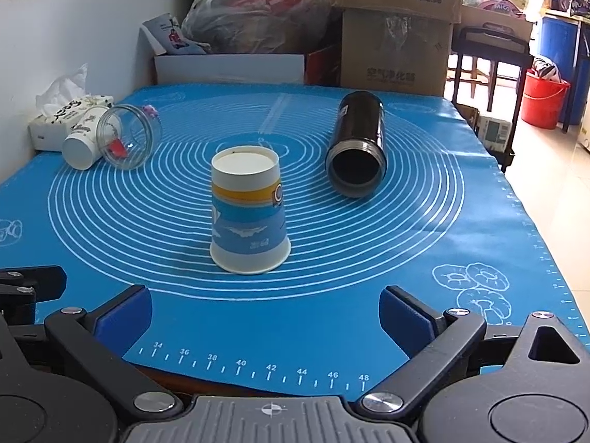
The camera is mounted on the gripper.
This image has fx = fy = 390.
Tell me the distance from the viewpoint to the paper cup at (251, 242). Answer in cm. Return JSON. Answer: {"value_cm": 29.5}
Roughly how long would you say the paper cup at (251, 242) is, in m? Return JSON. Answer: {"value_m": 0.102}
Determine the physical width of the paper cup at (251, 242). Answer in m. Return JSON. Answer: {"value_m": 0.055}
